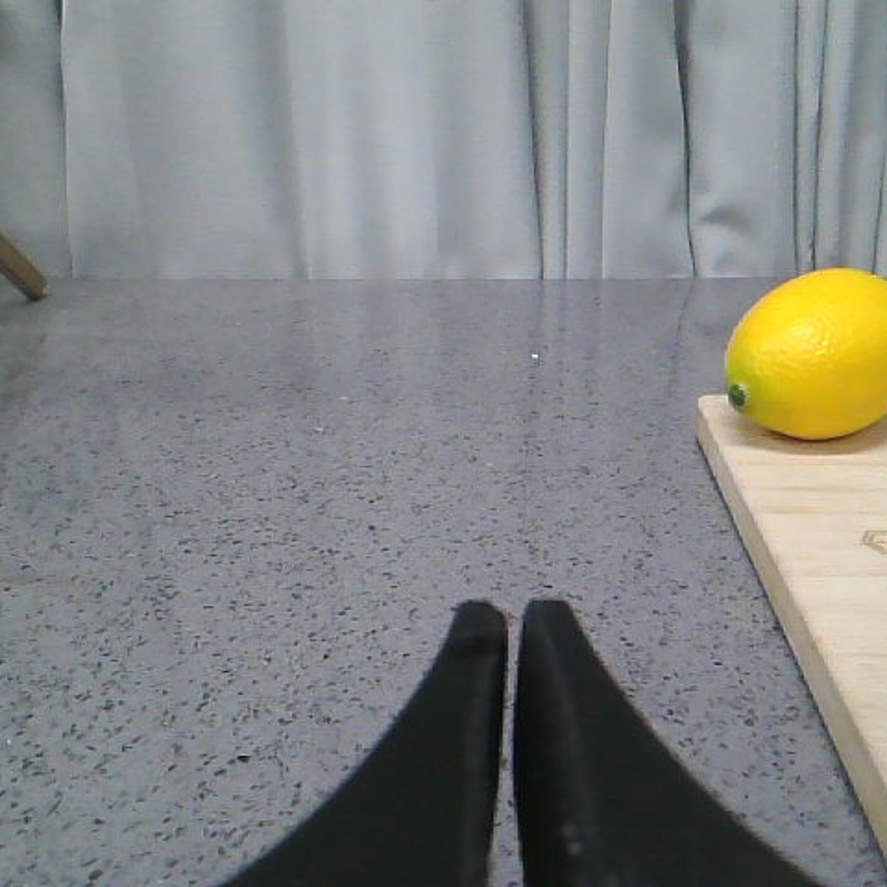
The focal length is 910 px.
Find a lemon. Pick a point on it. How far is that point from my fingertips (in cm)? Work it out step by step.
Where the fingertips would meet: pixel (511, 665), depth: about 11.6 cm
Lemon: pixel (828, 352), depth: about 34.6 cm
Forward = object depth - fingertip depth = 34.6 - 11.6 = 23.0 cm
Right of the fingertips: about 11.9 cm
Down from the fingertips: about -5.3 cm
Total distance = sqrt(forward^2 + right^2 + down^2) = sqrt(23.0^2 + 11.9^2 + (-5.3)^2) = 26.4 cm
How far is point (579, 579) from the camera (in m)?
0.32
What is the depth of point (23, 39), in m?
0.66
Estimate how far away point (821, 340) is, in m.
0.35
